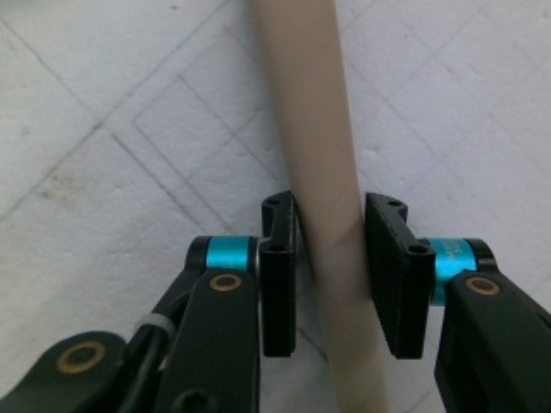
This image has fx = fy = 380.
est. distance the spot at x=458, y=140 to the handle seen at x=322, y=129 (m) = 0.051
distance camera to the spot at x=271, y=345 (m) = 0.074
estimated depth of the spot at x=496, y=35 (m) = 0.107
